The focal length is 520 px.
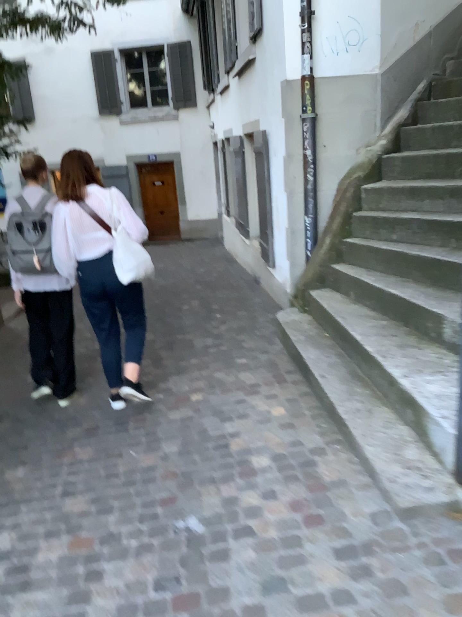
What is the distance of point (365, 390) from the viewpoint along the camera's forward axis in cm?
297

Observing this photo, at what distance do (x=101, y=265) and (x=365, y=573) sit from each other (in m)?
2.20

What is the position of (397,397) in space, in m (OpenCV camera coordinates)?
(0.87, 0.50, 2.68)

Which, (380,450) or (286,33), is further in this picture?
(286,33)

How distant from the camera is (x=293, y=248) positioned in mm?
4734

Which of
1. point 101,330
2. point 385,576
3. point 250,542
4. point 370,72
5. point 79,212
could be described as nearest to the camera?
point 385,576

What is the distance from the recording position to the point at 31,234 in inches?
131

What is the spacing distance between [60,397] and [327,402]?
1940mm

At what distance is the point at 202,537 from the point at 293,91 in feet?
12.2

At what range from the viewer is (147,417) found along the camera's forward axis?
336 cm

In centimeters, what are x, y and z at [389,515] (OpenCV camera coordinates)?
(65, 87, 210)

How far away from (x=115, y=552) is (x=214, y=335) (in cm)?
292

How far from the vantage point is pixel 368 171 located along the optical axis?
173 inches

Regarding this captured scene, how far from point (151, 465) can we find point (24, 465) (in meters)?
0.78

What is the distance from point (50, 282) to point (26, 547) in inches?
66.8

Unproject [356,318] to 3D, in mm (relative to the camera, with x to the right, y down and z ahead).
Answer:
(873, 113, 3576)

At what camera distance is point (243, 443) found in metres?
2.86

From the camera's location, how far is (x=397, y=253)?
149 inches

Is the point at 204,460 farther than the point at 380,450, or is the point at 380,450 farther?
the point at 204,460

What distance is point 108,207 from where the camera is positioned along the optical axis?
3125 mm

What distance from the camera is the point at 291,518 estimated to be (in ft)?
7.13

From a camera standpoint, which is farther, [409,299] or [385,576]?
[409,299]

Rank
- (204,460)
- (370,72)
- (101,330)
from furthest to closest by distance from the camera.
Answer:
(370,72) > (101,330) > (204,460)
